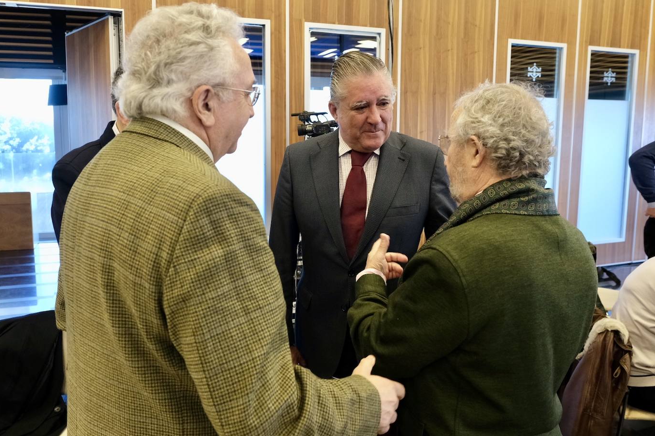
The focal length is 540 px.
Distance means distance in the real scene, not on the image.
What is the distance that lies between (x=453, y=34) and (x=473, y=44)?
0.82 ft

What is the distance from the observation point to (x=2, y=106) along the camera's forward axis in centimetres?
778

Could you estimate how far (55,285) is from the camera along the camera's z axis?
5416 millimetres

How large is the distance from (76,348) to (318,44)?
4323 millimetres

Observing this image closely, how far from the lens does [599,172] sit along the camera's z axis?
6388 millimetres

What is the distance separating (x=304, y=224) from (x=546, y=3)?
5.01 meters

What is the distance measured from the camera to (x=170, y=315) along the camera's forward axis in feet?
2.79

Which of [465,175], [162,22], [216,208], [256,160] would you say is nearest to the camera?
[216,208]

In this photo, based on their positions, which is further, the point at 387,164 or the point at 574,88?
the point at 574,88

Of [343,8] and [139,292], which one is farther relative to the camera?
[343,8]

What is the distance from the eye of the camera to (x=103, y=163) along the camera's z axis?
1.01 m

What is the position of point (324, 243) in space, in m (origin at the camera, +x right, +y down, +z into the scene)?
(-0.01, 0.10, 2.03)

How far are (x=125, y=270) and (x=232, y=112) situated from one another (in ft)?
1.26

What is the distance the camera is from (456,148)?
4.62 ft

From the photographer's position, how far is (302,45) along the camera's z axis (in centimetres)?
480

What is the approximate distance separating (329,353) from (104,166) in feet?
4.23

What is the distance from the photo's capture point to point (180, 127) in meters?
1.01

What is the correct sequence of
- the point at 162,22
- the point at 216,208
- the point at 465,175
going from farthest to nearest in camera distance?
the point at 465,175
the point at 162,22
the point at 216,208

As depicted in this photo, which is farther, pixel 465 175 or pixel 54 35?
pixel 54 35

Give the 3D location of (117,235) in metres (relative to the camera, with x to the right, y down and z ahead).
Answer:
(-0.35, 0.03, 0.90)

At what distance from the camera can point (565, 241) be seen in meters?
1.27

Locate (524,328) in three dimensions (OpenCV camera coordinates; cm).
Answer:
(44, 25, 121)

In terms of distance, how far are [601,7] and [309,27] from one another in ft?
11.6
